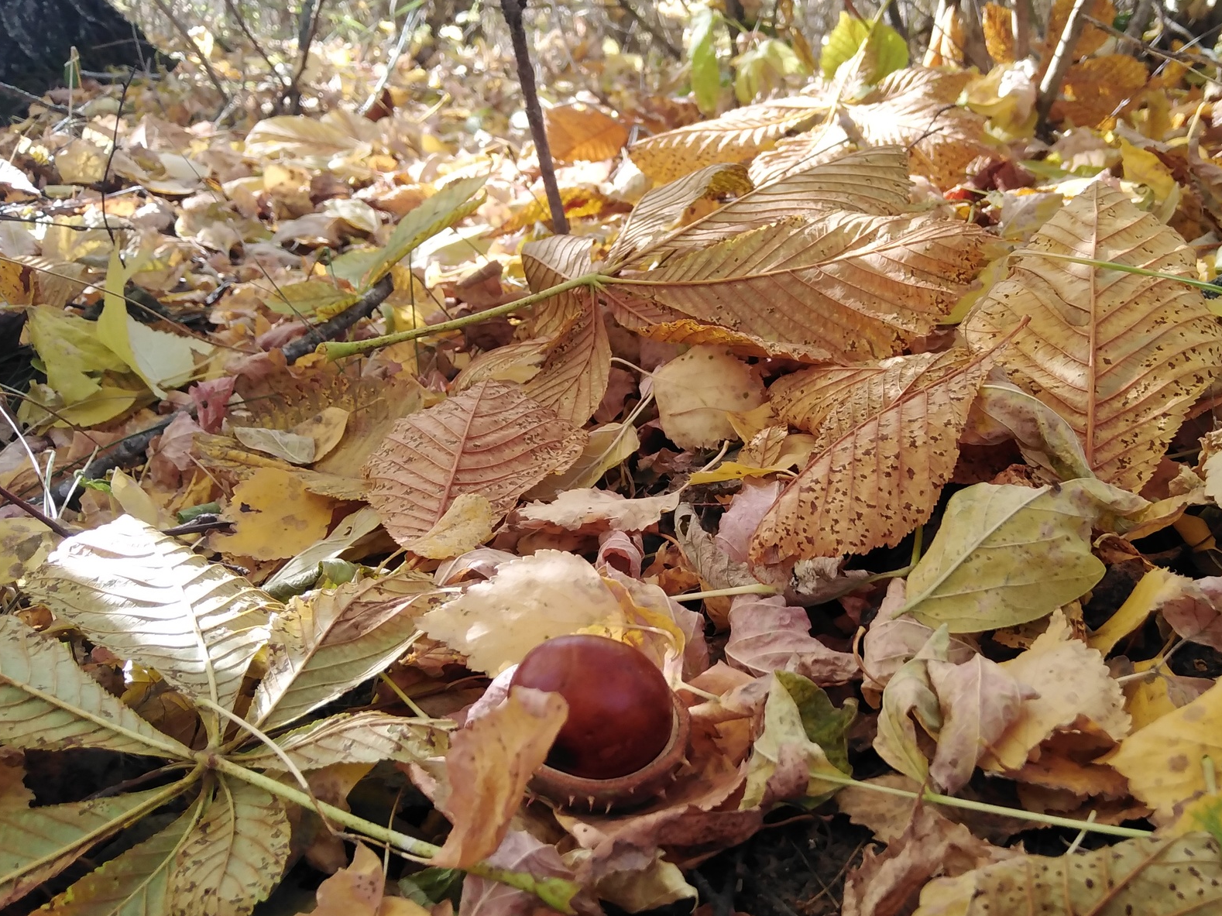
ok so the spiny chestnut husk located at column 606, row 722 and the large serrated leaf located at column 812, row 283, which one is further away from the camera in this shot the large serrated leaf
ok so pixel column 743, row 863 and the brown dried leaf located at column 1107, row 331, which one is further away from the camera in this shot the brown dried leaf located at column 1107, row 331
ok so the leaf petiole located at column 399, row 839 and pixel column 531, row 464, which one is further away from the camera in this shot pixel column 531, row 464
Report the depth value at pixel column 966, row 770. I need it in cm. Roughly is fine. roughly 23 centimetres
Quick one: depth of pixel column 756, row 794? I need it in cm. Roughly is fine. roughly 23 centimetres
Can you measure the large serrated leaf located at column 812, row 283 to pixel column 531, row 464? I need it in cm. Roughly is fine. roughly 10 centimetres
